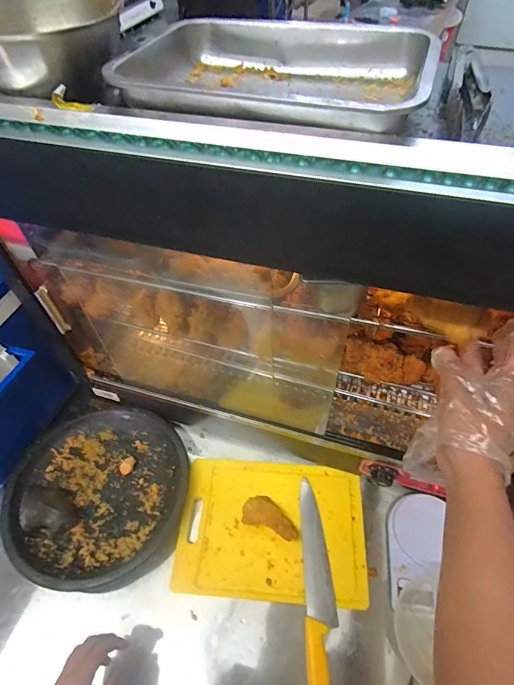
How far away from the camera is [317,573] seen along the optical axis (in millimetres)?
709

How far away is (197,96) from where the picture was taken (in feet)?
1.21

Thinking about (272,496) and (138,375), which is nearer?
(272,496)

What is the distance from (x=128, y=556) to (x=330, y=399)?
0.47 meters

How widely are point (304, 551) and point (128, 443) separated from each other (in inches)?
16.38

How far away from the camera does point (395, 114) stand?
0.34 metres

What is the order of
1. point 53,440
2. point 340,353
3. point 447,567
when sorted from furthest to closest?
point 53,440, point 340,353, point 447,567

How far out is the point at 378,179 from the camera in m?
0.34

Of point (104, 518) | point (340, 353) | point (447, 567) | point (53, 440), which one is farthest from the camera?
point (53, 440)

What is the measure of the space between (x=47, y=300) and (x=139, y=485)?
0.40 meters

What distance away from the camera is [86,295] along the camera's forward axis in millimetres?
700

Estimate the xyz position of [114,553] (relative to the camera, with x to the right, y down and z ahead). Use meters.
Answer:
(-0.255, 0.379, 0.713)

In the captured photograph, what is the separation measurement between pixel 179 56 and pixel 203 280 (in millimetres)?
275

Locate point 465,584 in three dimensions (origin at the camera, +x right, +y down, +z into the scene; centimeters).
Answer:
(19.1, 22.2, 36.5)

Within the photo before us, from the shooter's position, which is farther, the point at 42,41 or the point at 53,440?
the point at 53,440

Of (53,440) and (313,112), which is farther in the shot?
(53,440)

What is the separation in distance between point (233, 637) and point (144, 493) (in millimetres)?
292

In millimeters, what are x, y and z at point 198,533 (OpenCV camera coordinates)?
(-110, 359, 747)

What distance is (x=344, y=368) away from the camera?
2.200 ft

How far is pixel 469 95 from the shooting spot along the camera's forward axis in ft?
1.35

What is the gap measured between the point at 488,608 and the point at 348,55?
0.59 metres

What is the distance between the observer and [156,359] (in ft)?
2.85

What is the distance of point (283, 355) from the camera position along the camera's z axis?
0.69m
